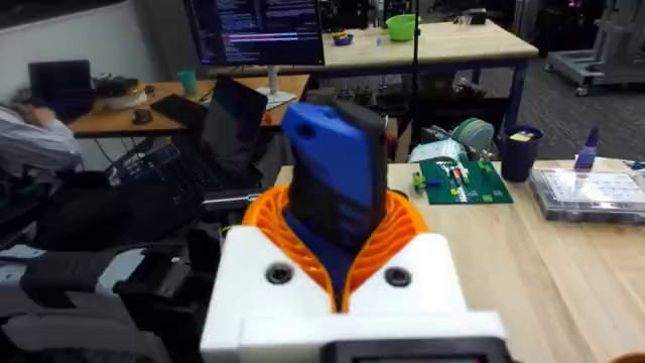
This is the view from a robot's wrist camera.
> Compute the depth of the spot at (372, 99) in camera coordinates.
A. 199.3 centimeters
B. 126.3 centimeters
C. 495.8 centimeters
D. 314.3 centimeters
D.
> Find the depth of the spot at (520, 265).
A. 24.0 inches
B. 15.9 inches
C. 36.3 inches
A.
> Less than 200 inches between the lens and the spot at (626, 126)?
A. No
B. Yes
B.
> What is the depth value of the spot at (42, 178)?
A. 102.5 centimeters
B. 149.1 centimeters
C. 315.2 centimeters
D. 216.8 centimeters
B.
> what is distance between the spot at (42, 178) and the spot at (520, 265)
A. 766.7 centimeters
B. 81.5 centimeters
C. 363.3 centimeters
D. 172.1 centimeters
D.
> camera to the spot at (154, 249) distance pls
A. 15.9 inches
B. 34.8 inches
A.
